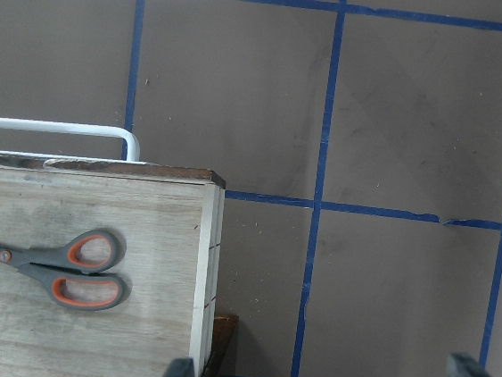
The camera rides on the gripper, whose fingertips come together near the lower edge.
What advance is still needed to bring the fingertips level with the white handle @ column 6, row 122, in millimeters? 223 mm.
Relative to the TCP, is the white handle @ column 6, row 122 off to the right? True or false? False.
